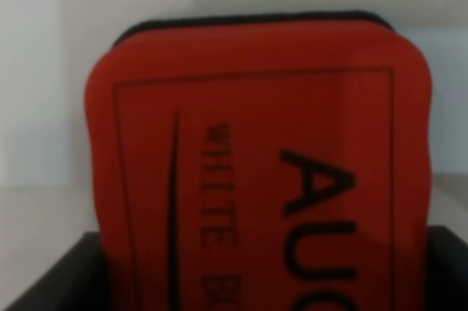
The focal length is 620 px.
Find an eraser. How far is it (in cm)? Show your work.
Position in the image: (257, 184)
Endpoints: (94, 183), (429, 183)
Apparent size = 429 - 94 = 335 px
Real size ≈ 5.0 cm
Distance = focal length * real size / apparent size = 620 * 5.0 / 335 = 9.3 cm
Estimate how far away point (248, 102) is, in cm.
9.1
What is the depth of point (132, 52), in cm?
9.0
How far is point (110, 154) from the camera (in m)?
0.092
